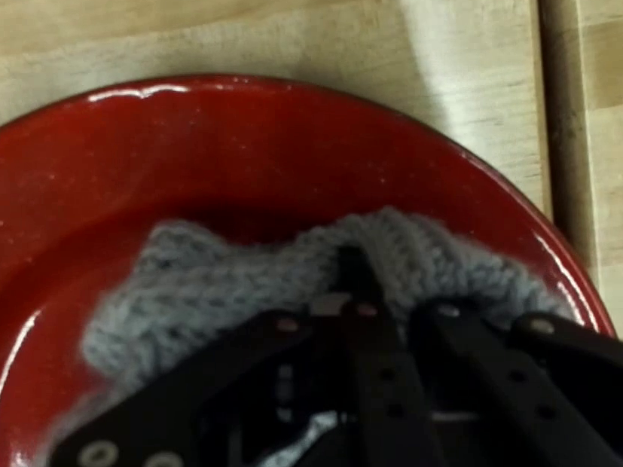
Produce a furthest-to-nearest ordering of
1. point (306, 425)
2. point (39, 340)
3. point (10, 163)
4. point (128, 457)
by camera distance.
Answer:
point (39, 340)
point (10, 163)
point (306, 425)
point (128, 457)

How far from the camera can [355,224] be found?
15.7cm

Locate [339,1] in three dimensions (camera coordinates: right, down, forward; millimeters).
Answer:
(8, -71, 168)

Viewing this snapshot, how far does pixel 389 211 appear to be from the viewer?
0.158 meters

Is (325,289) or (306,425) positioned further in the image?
(325,289)

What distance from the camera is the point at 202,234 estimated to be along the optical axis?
0.519 ft

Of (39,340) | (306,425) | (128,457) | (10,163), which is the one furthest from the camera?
(39,340)

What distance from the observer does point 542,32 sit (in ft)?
0.595

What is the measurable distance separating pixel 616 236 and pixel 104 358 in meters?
0.167

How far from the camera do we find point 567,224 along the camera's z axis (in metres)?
0.194

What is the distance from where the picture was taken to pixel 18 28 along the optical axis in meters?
0.161

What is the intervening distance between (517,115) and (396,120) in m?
0.052

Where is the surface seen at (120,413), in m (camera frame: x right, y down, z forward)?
(-0.032, 0.030, 0.090)

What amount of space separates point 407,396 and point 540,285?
2.72 inches

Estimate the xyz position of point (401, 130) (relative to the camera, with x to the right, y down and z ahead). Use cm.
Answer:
(2.4, -2.8, 15.3)

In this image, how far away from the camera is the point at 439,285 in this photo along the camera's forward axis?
13.9 cm

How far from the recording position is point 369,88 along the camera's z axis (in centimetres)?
17.4

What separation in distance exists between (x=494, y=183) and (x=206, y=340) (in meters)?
0.089

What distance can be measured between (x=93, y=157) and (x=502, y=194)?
0.115 metres

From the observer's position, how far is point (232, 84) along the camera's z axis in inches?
5.79

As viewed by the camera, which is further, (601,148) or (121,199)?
(601,148)

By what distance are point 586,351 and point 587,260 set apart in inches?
3.53

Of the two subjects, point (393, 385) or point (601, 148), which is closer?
point (393, 385)
